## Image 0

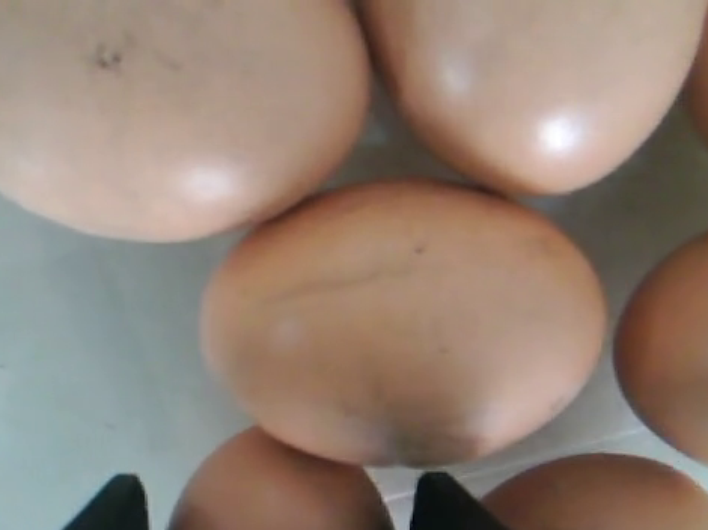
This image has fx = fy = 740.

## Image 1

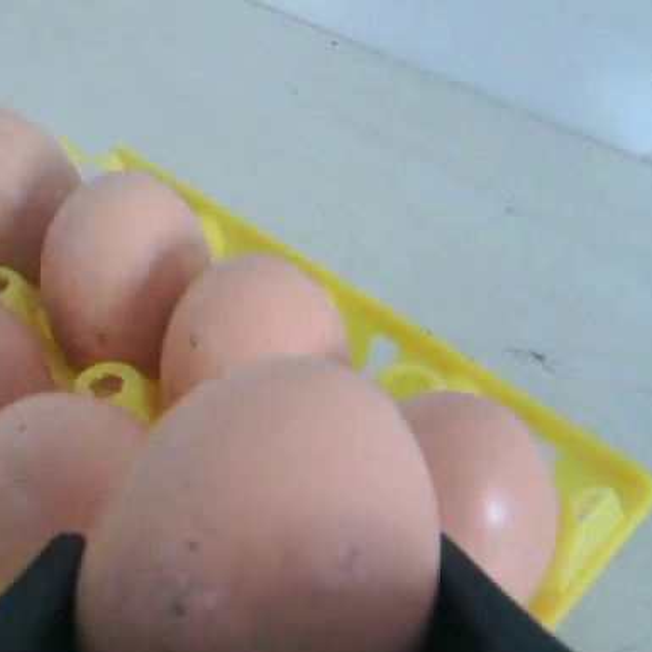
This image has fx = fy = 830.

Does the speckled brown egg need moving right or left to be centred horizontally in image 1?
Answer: right
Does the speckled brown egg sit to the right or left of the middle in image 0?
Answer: right
